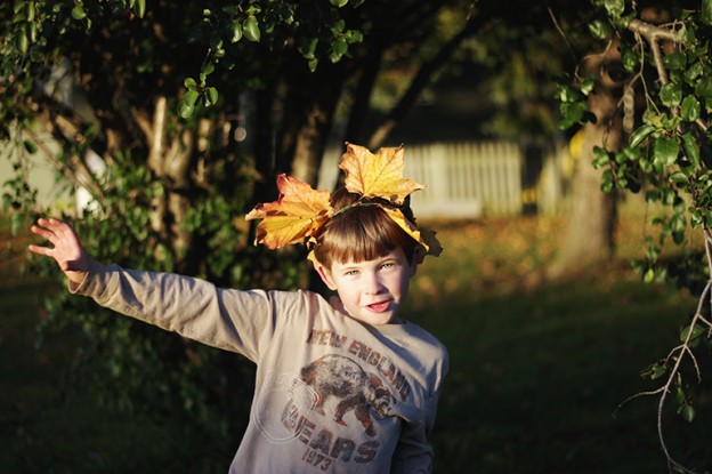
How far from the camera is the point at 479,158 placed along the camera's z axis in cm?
2102

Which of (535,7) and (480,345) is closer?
(535,7)

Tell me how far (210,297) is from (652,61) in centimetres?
174

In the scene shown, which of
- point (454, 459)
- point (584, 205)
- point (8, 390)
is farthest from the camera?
point (584, 205)

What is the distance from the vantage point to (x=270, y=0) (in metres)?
2.98

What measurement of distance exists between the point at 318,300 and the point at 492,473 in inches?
103

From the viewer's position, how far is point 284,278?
477 centimetres

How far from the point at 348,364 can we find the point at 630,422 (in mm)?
3871

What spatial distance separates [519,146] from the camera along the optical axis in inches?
825

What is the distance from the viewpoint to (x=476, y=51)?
12453 millimetres

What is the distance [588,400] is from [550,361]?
4.23 ft

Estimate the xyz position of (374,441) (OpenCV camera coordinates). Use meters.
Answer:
(0.05, 0.57, 2.90)

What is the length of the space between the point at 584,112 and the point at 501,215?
16829 millimetres

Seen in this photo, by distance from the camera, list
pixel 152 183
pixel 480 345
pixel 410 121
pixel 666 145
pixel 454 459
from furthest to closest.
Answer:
pixel 410 121
pixel 480 345
pixel 454 459
pixel 152 183
pixel 666 145

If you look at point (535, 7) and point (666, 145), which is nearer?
point (666, 145)

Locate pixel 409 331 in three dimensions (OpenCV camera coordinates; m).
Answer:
(0.16, 0.28, 3.05)

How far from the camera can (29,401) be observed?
6.93 meters

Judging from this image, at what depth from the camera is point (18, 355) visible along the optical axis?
28.3 ft

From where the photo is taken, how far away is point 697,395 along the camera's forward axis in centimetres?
677

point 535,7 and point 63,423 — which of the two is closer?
point 535,7

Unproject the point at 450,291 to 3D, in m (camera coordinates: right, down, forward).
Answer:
(1.08, 0.63, 11.89)

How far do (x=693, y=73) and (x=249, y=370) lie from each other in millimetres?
2706

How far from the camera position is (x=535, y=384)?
24.8ft
